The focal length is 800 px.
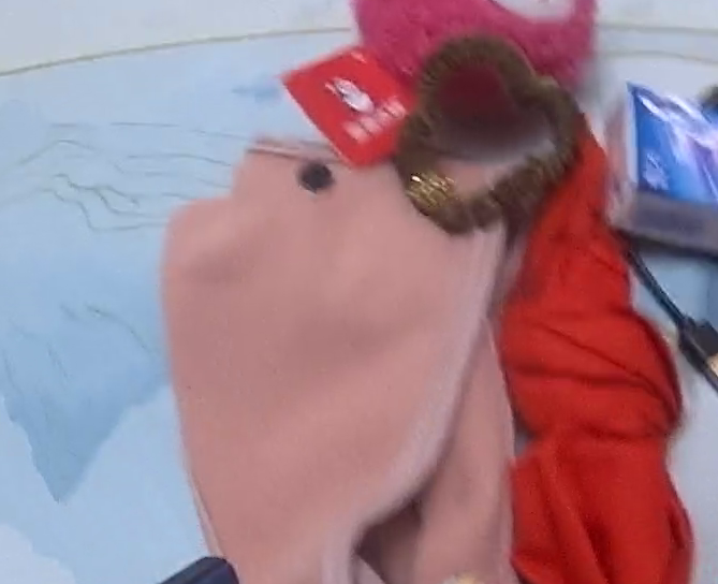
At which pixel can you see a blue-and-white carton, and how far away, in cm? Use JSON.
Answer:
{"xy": [714, 176], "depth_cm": 25.1}

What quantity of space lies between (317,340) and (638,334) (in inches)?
3.76

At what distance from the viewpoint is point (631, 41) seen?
1.141 ft

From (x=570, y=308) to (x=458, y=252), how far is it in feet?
0.16

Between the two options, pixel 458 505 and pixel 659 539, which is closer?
pixel 659 539

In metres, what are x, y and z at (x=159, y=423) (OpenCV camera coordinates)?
(-0.069, 0.043, 0.263)

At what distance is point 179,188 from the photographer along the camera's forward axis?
12.73 inches

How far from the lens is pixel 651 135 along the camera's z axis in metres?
0.26

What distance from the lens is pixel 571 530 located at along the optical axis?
0.19 meters

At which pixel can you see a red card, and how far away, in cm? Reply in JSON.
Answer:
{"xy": [351, 101], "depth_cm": 28.5}

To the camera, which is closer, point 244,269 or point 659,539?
point 659,539

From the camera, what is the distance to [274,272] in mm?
252

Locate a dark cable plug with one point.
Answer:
(708, 348)

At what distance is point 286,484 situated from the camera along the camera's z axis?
0.23 m

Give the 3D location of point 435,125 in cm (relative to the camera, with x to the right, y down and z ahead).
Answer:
(2.6, -5.9, 27.7)

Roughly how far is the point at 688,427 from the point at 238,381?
0.14m

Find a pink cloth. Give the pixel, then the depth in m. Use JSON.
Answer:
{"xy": [322, 336], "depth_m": 0.243}

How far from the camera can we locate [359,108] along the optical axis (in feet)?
0.93

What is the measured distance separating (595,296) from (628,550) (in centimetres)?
7.5

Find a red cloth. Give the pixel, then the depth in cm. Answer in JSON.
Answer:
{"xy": [592, 400], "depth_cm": 20.4}

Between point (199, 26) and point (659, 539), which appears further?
point (199, 26)

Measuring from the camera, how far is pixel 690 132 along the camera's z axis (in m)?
0.26
